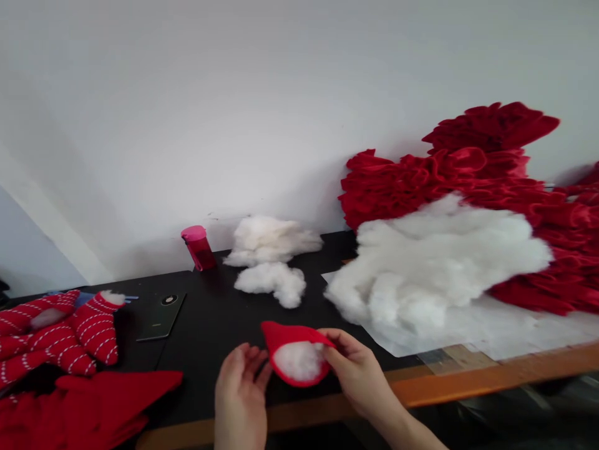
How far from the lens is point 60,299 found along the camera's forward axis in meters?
0.390

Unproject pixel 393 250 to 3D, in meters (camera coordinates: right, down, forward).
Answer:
(0.187, 0.072, 0.461)

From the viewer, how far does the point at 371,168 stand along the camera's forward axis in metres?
0.623

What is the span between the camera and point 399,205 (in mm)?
539

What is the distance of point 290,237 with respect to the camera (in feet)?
2.099

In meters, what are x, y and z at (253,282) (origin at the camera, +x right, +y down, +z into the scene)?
(-0.116, 0.192, 0.478)

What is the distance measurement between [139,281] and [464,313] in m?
0.832

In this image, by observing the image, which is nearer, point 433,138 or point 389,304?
point 389,304

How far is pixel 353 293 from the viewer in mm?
427

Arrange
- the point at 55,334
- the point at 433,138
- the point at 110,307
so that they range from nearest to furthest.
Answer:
the point at 55,334
the point at 110,307
the point at 433,138

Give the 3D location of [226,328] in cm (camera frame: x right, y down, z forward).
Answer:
(-22.3, 42.5, 56.6)

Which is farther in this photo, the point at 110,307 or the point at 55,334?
the point at 110,307

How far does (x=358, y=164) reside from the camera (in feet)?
2.200

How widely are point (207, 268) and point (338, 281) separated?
0.429 m

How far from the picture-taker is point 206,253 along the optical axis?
2.048 ft

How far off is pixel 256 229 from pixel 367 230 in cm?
29.2

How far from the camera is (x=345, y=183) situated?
0.737m

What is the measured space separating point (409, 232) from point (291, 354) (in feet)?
1.251

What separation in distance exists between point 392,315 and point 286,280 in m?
0.215

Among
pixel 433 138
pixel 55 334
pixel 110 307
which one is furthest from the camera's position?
pixel 433 138

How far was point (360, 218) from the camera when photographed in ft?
2.245

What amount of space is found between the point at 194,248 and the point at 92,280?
42.9cm

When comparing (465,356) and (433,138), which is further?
(433,138)
